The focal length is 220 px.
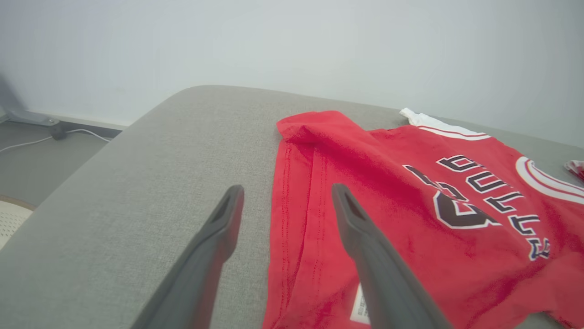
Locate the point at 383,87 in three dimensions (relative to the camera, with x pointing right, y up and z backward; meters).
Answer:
(0.266, 0.254, -0.646)

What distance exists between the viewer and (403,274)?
6.2cm

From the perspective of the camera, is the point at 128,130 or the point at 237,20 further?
the point at 237,20

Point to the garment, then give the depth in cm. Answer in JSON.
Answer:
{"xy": [411, 219], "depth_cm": 23.1}

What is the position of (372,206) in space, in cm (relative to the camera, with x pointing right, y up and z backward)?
(8.7, -3.4, -24.2)

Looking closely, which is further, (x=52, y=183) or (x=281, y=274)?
(x=52, y=183)

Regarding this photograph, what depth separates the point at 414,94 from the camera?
648mm

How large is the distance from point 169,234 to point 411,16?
2.244 feet

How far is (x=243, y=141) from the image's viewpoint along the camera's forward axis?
0.315 m

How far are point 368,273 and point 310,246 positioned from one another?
0.132 metres

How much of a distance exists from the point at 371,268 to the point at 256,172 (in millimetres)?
216

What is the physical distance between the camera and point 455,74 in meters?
0.598

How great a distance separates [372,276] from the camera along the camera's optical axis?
0.066 meters

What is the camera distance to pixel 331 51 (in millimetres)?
606

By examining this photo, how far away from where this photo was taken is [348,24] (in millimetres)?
562

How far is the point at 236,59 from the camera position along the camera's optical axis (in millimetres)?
649

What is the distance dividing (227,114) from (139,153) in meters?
0.146
